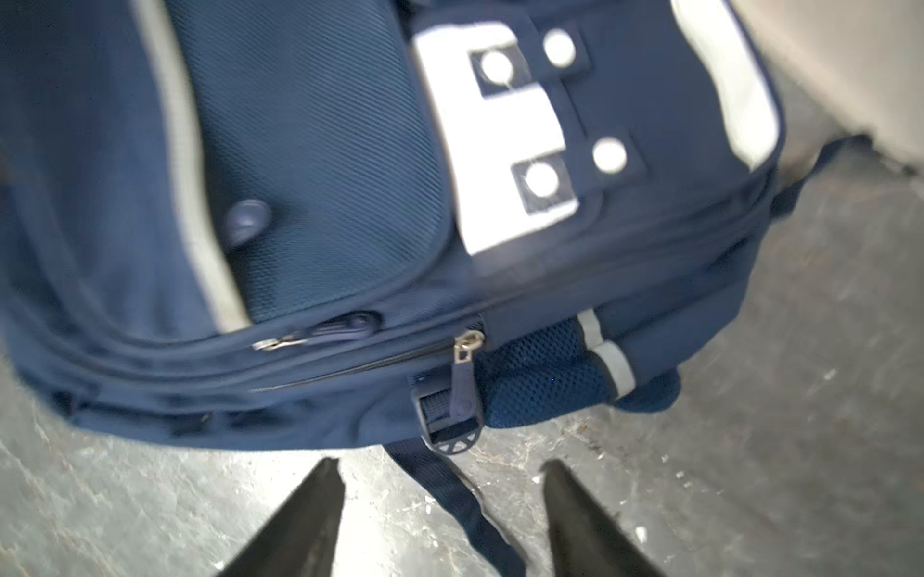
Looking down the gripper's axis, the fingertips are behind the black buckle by 0.055 m.
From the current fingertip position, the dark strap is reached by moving 0.000 m right, 0.133 m down and 0.080 m forward.
